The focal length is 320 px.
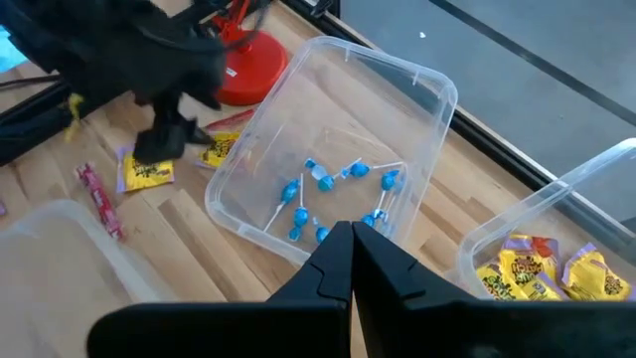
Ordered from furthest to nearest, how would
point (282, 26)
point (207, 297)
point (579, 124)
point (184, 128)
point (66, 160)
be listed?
point (579, 124) > point (282, 26) > point (66, 160) > point (207, 297) > point (184, 128)

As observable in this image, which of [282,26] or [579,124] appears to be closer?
[282,26]

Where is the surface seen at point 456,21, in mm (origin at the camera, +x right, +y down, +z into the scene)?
(761, -911, 1847)

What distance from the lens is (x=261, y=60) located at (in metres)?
0.54

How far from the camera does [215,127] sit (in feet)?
1.68

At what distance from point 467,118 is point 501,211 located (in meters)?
0.15

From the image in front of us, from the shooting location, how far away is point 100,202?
45.4cm

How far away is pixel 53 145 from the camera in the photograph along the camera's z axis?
50.3 centimetres

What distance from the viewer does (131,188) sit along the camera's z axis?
466 millimetres

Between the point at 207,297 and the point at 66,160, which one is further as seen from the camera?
the point at 66,160

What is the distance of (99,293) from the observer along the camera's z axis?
1.340 ft

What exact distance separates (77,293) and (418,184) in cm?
44.2

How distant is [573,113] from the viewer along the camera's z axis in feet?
5.17

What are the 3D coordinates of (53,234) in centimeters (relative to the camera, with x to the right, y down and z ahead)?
(-37.6, 7.5, 44.3)

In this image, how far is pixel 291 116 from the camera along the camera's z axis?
52.2 centimetres

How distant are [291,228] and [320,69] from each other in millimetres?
288

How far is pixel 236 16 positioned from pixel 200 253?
1.148ft
